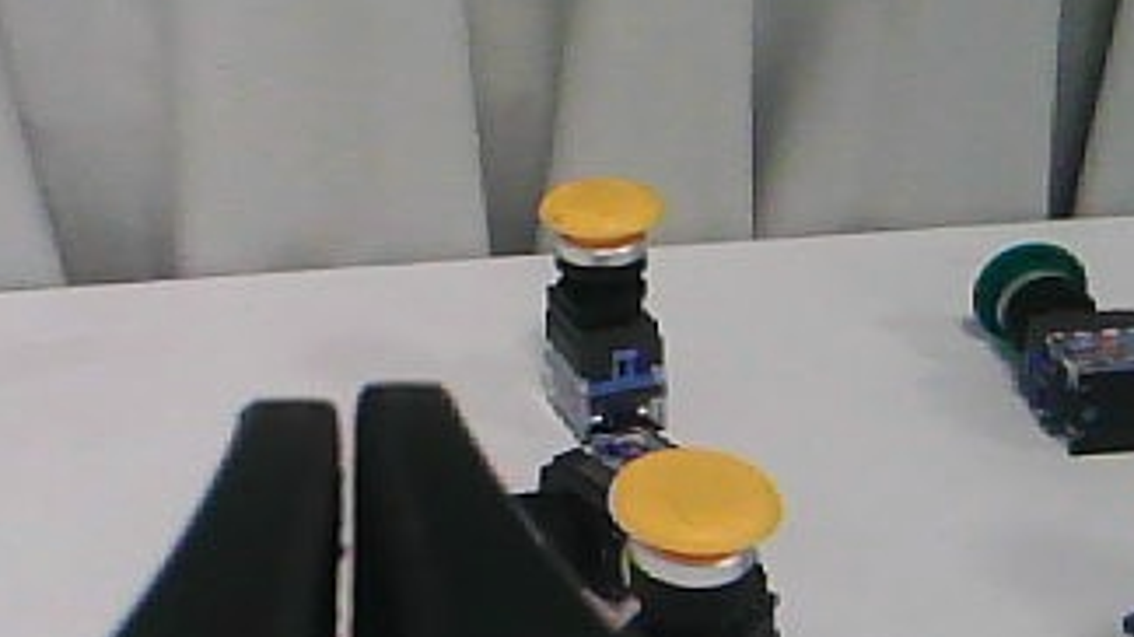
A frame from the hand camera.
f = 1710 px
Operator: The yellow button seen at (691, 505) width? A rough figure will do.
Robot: about 4 centimetres
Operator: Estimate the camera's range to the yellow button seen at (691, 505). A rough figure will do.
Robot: about 39 centimetres
